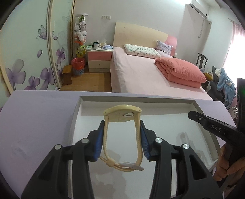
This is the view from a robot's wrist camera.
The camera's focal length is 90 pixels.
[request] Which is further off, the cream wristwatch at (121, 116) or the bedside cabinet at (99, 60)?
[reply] The bedside cabinet
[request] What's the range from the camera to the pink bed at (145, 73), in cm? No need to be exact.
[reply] About 106 cm
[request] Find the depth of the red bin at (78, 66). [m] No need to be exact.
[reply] About 1.49 m
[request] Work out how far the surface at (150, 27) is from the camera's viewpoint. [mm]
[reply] About 1520 mm
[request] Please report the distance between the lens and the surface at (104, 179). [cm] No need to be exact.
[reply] About 11 cm
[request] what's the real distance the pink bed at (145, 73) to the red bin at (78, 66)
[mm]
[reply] About 1192 mm
